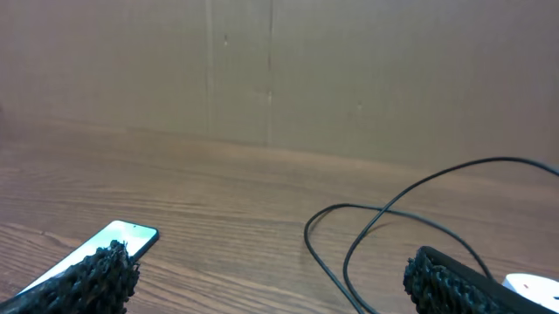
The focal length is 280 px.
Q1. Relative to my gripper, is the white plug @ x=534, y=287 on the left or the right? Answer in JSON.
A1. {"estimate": "right"}

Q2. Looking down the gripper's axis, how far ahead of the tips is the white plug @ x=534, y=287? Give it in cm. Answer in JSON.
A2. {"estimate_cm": 13.7}

